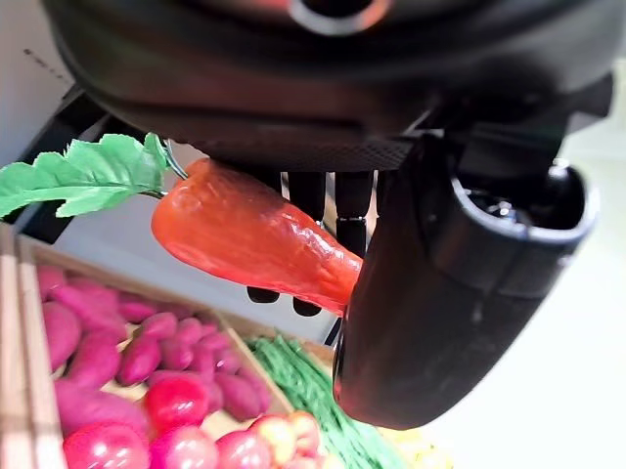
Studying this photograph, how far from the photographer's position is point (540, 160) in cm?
5.2

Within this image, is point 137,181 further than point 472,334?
Yes

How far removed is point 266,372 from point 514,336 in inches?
21.75

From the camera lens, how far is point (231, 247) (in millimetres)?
91

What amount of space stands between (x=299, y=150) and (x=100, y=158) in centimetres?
6.9

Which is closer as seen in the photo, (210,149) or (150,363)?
(210,149)

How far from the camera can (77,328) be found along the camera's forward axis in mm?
330

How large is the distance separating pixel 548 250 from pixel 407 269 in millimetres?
23

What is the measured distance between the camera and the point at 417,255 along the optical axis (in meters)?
0.06

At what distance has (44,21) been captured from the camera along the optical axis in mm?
424

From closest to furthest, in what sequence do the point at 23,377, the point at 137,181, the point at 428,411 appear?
the point at 428,411 < the point at 137,181 < the point at 23,377

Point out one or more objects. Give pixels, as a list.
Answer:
- carrot [256, 237]

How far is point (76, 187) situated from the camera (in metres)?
0.10

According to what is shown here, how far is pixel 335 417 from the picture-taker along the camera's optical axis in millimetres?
566

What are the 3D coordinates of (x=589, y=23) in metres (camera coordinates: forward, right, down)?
(0.036, 0.033, -0.028)

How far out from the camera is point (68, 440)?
0.674 ft

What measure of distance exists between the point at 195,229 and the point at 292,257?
31 mm

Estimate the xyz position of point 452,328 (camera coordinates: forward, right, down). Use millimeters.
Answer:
(60, 25, 16)
